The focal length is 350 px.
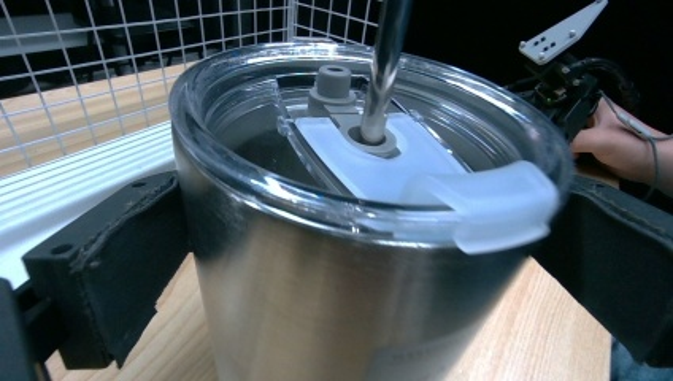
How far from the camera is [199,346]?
192 mm

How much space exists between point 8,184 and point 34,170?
20 mm

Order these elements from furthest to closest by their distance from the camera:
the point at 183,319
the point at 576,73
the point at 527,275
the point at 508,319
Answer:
1. the point at 576,73
2. the point at 527,275
3. the point at 508,319
4. the point at 183,319

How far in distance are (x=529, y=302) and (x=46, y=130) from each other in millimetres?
461

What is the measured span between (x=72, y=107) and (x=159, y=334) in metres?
0.323

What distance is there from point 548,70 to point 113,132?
0.459 meters

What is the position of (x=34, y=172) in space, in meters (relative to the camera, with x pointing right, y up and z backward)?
(-0.240, 0.015, -0.271)

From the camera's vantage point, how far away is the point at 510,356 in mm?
209

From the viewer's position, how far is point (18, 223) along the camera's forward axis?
0.230 metres

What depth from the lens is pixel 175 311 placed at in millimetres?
207

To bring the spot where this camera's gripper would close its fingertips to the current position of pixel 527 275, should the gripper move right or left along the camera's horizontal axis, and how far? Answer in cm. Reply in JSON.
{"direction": "right", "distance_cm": 13.7}

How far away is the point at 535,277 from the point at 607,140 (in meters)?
0.196

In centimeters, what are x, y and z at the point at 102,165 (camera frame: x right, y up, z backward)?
(-19.6, 2.1, -28.6)

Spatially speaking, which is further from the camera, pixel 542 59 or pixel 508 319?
pixel 542 59

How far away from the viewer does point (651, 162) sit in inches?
14.01

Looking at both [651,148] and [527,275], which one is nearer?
[527,275]

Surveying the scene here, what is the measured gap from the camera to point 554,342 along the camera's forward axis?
0.220 metres

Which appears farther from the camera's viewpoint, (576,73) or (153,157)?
(576,73)

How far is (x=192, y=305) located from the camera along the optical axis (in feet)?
0.695

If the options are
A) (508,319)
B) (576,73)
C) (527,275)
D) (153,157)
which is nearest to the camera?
(508,319)

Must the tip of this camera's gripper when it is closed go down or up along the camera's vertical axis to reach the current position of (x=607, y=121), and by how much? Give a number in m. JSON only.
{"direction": "up", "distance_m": 0.075}

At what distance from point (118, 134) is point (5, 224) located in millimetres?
151

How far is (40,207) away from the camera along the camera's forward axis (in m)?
0.243

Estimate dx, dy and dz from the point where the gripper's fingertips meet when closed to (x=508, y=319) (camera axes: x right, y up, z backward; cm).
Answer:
(10.6, -8.5, -11.9)

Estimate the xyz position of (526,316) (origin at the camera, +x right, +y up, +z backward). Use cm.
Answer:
(12.9, -8.6, -23.3)

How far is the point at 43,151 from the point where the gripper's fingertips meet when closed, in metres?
0.348

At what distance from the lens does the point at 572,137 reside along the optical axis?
354 mm
